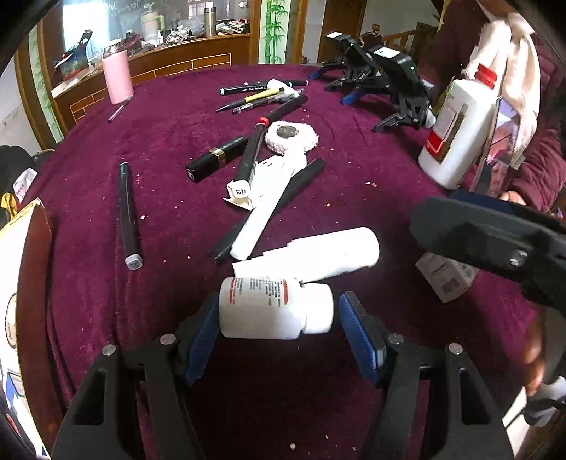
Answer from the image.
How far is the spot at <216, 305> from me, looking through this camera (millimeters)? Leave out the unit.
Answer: 102
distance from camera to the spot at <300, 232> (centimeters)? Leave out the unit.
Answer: 17.7
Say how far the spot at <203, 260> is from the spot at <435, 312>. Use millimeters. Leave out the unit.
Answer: 193
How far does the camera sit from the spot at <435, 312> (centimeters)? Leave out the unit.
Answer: 14.2
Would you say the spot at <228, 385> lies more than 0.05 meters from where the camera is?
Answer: yes
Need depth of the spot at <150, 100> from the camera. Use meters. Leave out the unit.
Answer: 0.338
